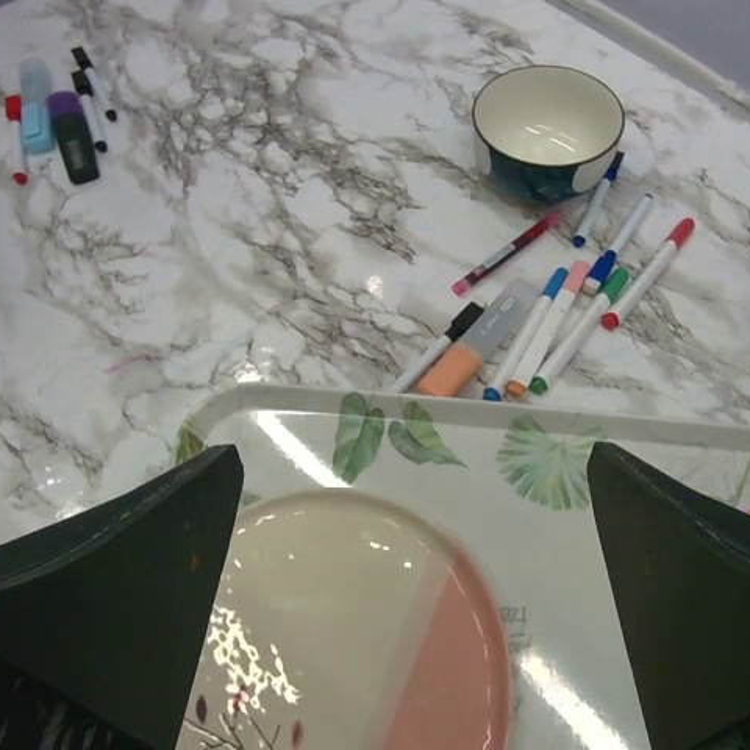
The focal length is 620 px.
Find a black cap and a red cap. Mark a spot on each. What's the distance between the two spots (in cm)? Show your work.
Black cap: pixel (466, 319), depth ≈ 43.4 cm
Red cap: pixel (14, 105), depth ≈ 54.7 cm
Offset across the image ≈ 45.1 cm
Depth offset = 54.7 − 43.4 = 11.3 cm
Straight-line distance = √(offset across the image² + depth offset²) = √(45.1² + 11.3²) = 46.5 cm
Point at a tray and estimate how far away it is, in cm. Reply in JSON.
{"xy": [492, 472], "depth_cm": 38.7}
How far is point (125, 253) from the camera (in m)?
0.48
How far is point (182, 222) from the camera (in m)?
0.49
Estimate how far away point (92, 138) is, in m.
0.54
